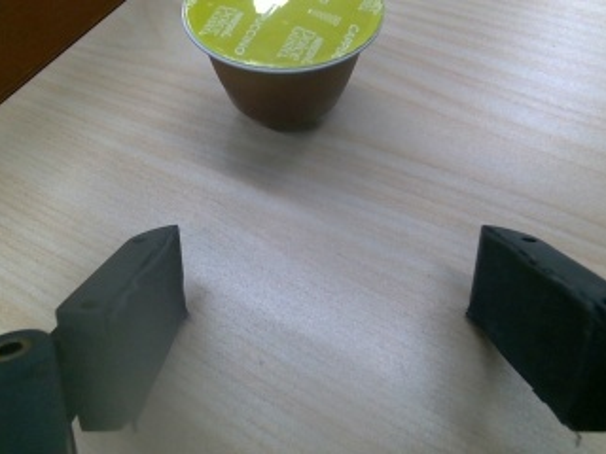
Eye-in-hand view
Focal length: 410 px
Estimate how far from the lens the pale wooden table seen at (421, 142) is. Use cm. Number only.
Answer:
13.3
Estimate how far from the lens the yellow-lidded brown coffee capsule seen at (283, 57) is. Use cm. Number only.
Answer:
9.7
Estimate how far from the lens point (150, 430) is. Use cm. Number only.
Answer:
9.1
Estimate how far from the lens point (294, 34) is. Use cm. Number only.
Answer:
10.1
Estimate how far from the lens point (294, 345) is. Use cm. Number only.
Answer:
10.1
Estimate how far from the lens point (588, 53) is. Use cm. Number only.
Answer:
15.4
